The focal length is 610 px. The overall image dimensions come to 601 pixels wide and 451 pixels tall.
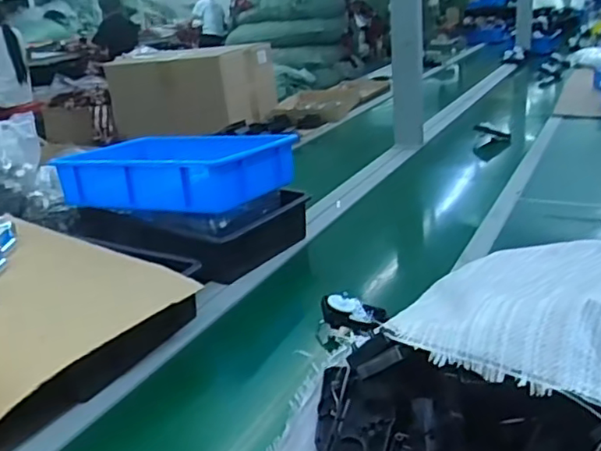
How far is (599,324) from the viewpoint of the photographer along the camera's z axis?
0.557 m

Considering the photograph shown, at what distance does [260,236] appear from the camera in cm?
112.7

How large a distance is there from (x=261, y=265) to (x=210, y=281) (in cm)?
10.2

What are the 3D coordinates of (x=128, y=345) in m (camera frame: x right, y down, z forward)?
(-0.234, 0.163, 0.834)

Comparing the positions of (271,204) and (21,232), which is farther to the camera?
(271,204)

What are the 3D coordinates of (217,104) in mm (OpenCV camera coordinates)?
(-280, -405, 2057)

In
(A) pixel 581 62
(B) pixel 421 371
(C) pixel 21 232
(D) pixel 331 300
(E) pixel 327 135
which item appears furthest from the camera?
(A) pixel 581 62

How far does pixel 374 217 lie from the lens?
65.82 inches

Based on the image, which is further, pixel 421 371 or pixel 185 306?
pixel 185 306

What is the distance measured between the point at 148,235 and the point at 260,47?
1.181 metres

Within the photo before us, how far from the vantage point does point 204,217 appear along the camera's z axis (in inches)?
41.07

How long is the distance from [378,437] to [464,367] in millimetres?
113

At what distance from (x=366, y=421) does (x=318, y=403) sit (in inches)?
2.52

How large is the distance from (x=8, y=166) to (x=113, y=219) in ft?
0.830

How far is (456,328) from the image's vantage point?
24.61 inches

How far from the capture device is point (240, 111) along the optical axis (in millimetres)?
2122

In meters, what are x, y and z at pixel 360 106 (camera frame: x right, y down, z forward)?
(0.222, -0.440, 2.249)

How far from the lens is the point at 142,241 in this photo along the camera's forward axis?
1.190m

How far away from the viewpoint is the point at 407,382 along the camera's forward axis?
2.071ft

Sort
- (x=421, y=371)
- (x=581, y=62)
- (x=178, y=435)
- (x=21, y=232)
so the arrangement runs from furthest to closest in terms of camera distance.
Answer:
(x=581, y=62) → (x=21, y=232) → (x=178, y=435) → (x=421, y=371)

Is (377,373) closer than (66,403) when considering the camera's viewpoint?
Yes

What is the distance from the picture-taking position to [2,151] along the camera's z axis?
45.90 inches

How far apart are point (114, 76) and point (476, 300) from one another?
1895mm
